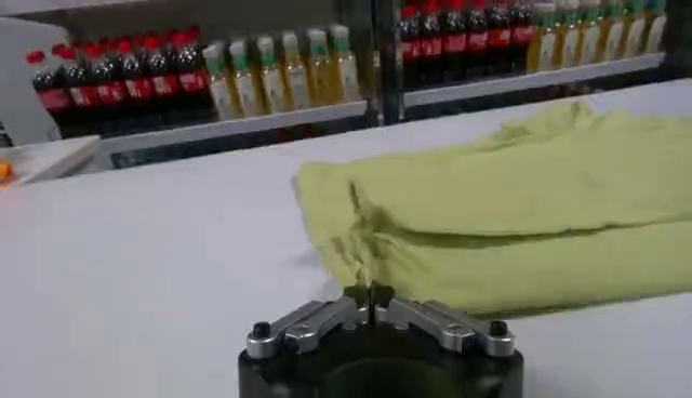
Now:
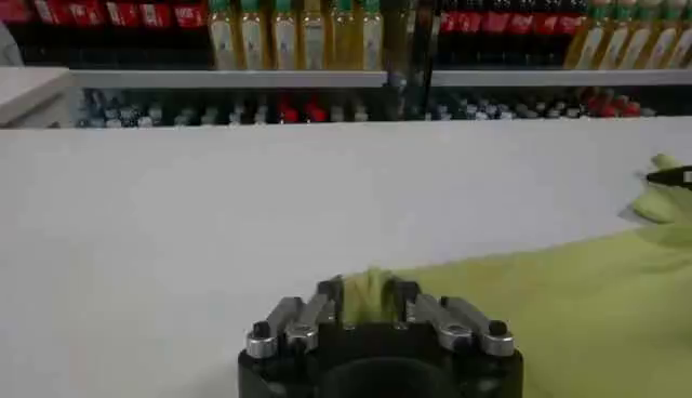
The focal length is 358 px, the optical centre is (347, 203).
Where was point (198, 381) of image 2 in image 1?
[195, 292]
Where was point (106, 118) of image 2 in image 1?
hidden
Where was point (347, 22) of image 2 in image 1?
[325, 64]
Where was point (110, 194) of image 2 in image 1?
[135, 206]
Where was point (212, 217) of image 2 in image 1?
[208, 209]
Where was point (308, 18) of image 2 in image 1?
[291, 67]
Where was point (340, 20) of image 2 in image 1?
[318, 63]
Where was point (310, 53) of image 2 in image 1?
[297, 95]
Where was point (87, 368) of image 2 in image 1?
[125, 294]
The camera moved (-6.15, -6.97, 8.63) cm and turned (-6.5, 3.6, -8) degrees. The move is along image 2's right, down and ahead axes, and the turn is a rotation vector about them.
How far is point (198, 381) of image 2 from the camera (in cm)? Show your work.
Same point in image 1: (195, 292)
Lens distortion: small
With the camera's turn undone = (195, 292) rotated by (6.5, -3.6, 8) degrees = (162, 228)
Disparity in y = 228 - 381 = -153 px
Pixels from centre = 228 - 203 = 25 px
Depth = (focal length · move down - pixels from centre · move ahead) / disparity = (358 · (-6.97) - 25 · 8.63) / (-153) = (-2495.26 - 215.75) / (-153) = -2711.01 / (-153) = 17.7 cm
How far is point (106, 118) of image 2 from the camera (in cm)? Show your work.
Same point in image 1: hidden, so can't triangulate
Estimated depth ≈ 96.1 cm
